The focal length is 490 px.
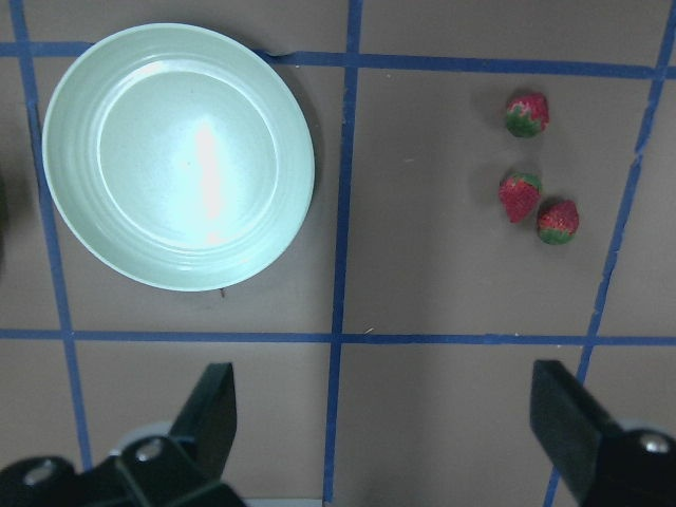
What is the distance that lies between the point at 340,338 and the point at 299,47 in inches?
9.74

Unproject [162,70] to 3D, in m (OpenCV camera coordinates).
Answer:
(-0.132, -0.130, 0.354)

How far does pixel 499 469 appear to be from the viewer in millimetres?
515

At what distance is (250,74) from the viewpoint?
13.83 inches

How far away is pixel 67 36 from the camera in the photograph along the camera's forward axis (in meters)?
0.352

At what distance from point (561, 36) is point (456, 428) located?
0.363 m

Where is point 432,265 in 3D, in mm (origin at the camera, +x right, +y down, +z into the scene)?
(75, 12, 429)

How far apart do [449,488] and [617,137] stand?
1.246 feet

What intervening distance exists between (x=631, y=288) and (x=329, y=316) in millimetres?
275

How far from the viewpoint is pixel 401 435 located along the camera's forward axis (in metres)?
0.493

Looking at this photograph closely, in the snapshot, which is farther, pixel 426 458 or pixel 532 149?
pixel 426 458

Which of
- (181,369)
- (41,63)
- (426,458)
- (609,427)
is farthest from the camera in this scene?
(426,458)

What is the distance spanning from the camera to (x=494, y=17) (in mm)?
361

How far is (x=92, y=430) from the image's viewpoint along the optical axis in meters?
0.474

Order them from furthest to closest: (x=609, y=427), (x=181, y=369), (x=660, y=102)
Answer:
(x=181, y=369)
(x=660, y=102)
(x=609, y=427)

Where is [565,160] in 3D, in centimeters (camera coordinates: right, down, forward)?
(17.8, -7.5, 40.2)

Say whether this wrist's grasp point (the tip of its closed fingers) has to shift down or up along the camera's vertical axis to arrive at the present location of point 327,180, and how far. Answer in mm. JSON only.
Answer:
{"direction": "up", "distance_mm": 97}

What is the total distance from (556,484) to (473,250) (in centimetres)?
29.2

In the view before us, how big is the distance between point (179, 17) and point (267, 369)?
0.983ft

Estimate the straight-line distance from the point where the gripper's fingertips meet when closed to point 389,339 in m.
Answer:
0.298

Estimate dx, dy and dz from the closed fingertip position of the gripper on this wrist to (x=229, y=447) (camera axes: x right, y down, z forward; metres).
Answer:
(-0.044, 0.016, -0.021)

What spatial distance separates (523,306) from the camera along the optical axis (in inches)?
17.63

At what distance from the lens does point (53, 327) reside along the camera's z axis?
43.3cm

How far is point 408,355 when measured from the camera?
0.460 metres

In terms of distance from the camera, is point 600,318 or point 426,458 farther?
point 426,458

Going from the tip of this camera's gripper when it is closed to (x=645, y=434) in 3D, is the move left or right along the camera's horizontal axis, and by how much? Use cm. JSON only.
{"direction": "right", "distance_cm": 5.0}

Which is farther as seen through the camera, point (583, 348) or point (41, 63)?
point (583, 348)
